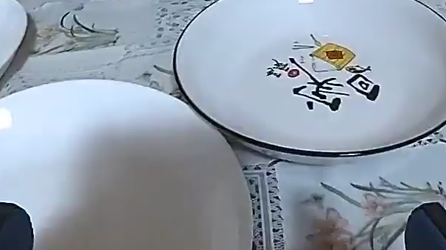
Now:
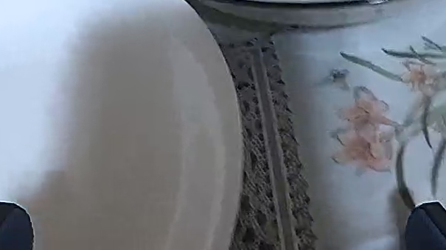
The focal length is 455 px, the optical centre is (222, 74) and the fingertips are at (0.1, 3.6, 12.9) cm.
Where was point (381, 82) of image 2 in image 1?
[345, 206]
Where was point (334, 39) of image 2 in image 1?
[317, 172]
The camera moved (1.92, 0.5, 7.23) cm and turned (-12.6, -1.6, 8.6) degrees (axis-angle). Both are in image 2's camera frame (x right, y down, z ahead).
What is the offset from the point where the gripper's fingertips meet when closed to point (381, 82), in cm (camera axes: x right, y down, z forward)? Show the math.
In image 1: (345, 206)
Lens distortion: too large to triangulate
Estimated depth: about 14.8 cm
Right of the camera: about 5.4 cm
Down from the camera: about 0.3 cm
From the fingertips = (right, down, depth) - fingertips = (5.4, 0.3, 14.8) - (0.1, 3.6, 12.9) = (5.3, -3.3, 1.9) cm
Between the fingers? no
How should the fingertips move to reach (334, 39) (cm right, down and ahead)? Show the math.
In image 1: (317, 172)
Lens distortion: too large to triangulate
Estimated depth: about 16.4 cm
Right of the camera = (x - centre x) * depth / focal length = (334 - 222) * 16.4 / 455 = 4.0 cm
Down from the camera = (y - centre y) * depth / focal length = (39 - 74) * 16.4 / 455 = -1.3 cm
From the fingertips = (right, down, depth) - fingertips = (4.0, -1.3, 16.4) - (0.1, 3.6, 12.9) = (3.9, -4.9, 3.5) cm
Between the fingers? no
